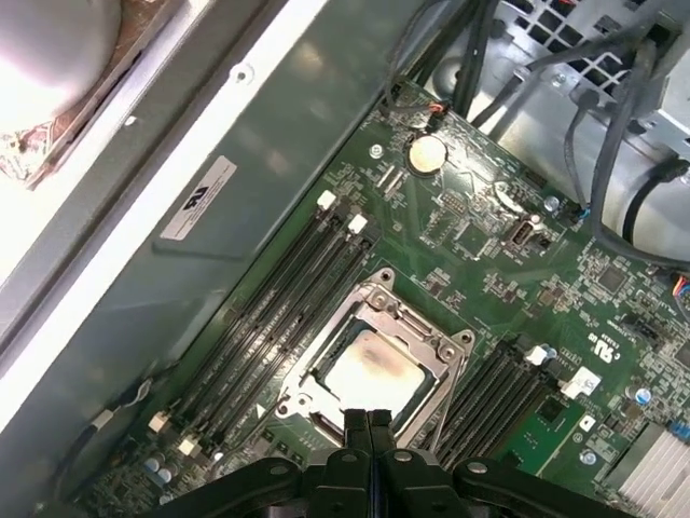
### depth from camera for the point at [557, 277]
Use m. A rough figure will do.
about 0.23m

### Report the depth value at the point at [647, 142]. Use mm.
about 244mm

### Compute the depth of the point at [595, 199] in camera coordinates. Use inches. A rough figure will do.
about 8in

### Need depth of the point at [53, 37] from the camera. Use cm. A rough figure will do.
about 22cm

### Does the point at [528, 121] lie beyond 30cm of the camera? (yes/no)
no

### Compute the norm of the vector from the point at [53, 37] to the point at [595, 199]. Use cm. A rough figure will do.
about 29cm

